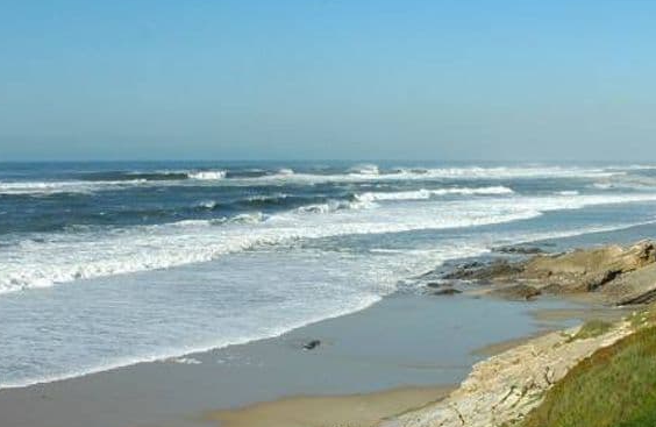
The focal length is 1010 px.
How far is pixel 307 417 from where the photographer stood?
61.7 ft

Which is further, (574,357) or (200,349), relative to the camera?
(200,349)

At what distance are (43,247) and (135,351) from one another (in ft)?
72.1

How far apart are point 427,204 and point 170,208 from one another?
2027 centimetres

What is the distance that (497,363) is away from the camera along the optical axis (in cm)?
1992

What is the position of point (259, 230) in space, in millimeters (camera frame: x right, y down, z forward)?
(-3659, 959, 54112)

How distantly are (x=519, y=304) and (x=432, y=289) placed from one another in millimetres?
3630

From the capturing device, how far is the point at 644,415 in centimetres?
1163

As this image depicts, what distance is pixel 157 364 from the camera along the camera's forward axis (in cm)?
2248

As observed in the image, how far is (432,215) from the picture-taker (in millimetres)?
65683

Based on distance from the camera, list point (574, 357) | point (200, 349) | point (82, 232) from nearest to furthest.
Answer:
point (574, 357) → point (200, 349) → point (82, 232)

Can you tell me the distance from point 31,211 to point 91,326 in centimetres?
3996

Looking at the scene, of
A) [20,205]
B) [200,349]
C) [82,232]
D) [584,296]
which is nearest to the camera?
[200,349]

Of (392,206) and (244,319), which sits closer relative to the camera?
(244,319)

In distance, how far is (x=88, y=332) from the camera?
25.8 m

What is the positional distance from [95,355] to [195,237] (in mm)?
26441

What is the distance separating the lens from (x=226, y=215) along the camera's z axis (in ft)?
211

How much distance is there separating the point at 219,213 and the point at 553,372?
5059cm

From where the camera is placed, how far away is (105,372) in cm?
2167

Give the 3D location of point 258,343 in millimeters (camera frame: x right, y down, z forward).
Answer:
(-1727, 3258, 25020)

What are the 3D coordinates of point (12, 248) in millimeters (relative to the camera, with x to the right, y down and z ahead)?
(-13641, 1524, 43426)

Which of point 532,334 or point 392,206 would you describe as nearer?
point 532,334

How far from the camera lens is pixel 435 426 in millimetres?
15462
